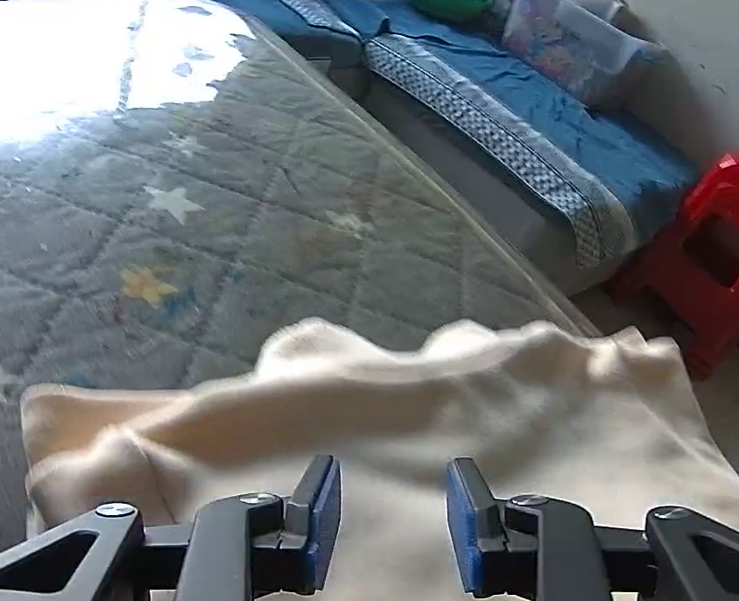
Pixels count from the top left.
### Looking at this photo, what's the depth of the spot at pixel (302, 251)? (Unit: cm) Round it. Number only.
30

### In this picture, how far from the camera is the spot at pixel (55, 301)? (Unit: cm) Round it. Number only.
23

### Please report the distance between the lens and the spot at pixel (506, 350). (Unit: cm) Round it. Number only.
25

